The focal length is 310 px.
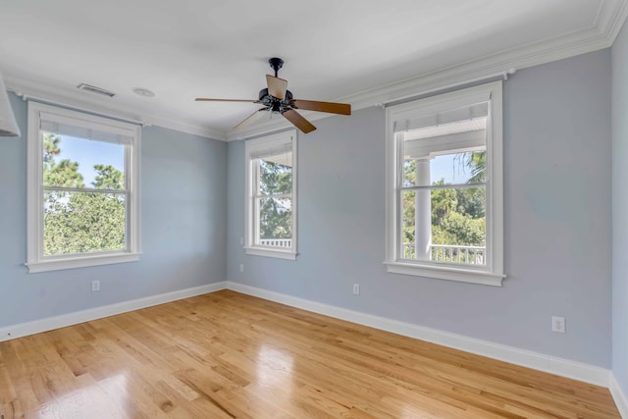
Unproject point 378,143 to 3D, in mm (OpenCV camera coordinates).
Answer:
(711, -727, 3445)

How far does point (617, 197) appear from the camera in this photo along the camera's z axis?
6.96 ft

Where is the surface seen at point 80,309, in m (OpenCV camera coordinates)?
(-2.69, 1.16, 3.60)

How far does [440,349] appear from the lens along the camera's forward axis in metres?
2.88

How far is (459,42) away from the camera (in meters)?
2.48

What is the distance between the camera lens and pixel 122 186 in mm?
4020

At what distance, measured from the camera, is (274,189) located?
465 cm

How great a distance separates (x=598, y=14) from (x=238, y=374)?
364cm

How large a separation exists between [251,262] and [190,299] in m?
1.00

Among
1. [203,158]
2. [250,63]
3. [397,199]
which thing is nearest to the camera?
[250,63]

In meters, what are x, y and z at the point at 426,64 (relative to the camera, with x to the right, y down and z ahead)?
(1.02, -1.32, 2.84)

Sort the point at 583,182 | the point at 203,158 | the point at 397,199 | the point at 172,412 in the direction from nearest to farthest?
1. the point at 172,412
2. the point at 583,182
3. the point at 397,199
4. the point at 203,158

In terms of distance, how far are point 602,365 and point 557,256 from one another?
0.82 metres

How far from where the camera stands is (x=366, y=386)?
2279 mm

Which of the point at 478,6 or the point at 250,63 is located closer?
the point at 478,6

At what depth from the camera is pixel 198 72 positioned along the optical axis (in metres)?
2.98

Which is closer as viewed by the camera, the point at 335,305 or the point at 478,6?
the point at 478,6

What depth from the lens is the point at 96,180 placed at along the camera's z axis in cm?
379

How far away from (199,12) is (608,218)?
324 centimetres

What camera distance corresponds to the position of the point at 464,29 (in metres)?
2.31

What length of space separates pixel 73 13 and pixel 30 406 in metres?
2.62

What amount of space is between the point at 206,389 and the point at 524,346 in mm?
2541

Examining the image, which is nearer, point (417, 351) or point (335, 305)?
point (417, 351)
